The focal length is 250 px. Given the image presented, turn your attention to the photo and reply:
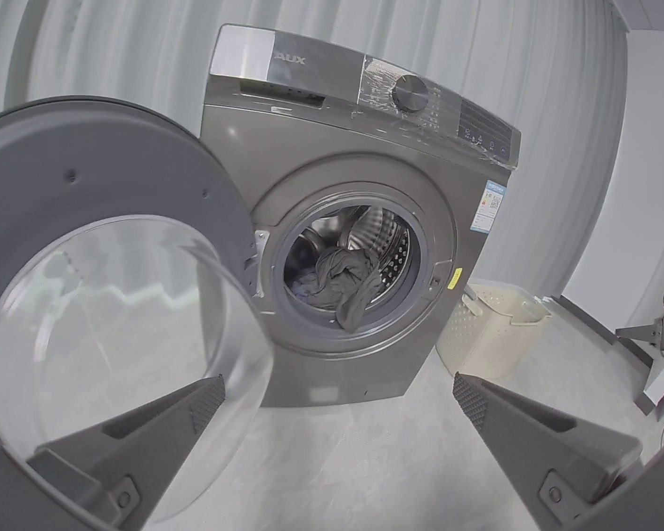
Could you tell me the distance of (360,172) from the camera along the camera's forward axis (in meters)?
0.382

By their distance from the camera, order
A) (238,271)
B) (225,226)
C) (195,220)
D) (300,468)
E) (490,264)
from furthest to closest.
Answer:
(490,264)
(300,468)
(238,271)
(225,226)
(195,220)

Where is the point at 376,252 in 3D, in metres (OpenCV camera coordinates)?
(0.122, -0.036, 0.663)

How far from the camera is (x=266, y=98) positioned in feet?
0.951

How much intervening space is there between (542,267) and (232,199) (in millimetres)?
2046

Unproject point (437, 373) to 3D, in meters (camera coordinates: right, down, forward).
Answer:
(0.422, 0.437, 0.894)

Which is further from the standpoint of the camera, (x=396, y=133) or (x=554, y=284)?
(x=554, y=284)

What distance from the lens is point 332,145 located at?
0.342 m

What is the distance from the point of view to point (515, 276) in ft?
4.671

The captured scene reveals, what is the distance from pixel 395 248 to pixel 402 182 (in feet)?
0.664

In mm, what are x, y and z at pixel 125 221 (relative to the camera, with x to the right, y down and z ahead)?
(-152, -31, 145)

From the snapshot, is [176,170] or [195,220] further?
[195,220]

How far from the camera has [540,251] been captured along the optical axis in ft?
4.472

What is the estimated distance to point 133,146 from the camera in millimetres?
129

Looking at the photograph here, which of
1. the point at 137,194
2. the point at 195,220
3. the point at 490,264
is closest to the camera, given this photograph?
the point at 137,194

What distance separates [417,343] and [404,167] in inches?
17.88

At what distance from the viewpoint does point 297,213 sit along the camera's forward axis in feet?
1.288

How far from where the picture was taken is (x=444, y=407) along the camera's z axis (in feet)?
2.434

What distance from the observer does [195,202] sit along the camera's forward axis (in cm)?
21.1

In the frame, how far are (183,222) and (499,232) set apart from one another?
1.489 meters

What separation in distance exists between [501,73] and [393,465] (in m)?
1.533

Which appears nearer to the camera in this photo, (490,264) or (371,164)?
(371,164)

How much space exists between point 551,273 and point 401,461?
186.6cm
